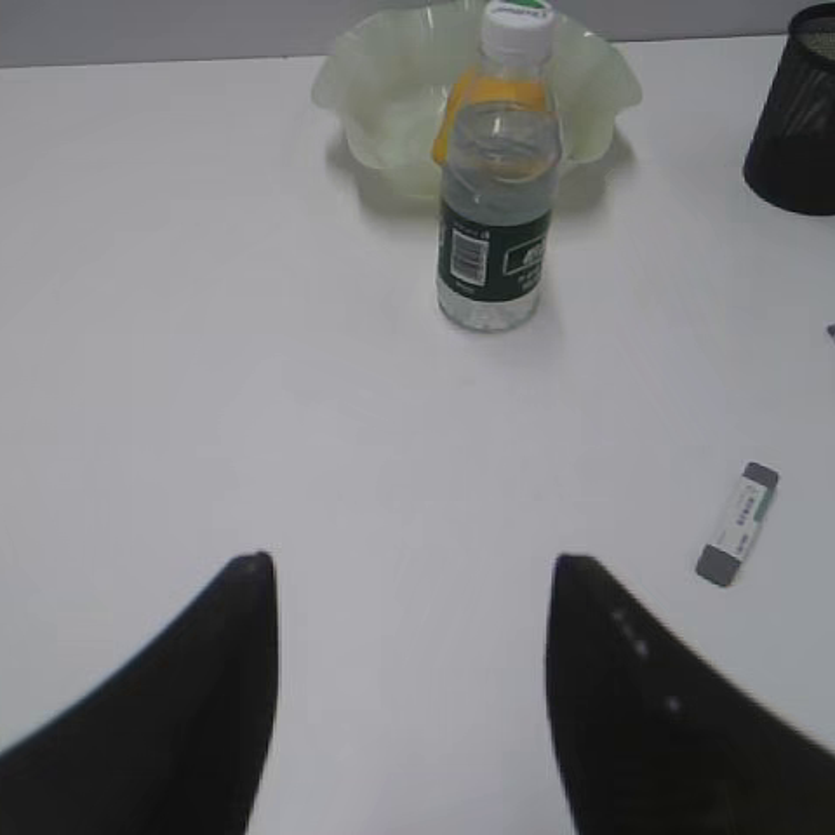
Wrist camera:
vertical error from the gripper axis to the bottle at (498, 146), wrist view (cm; use signs: + is up):
3.7
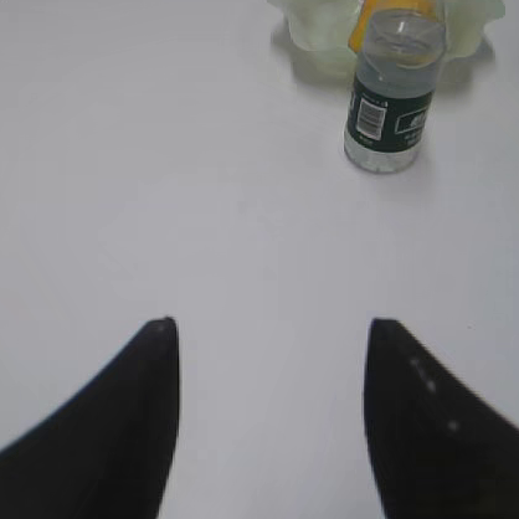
vertical error from the gripper axis to the bottle at (404, 44), wrist view (cm; count up as positive):
2.7
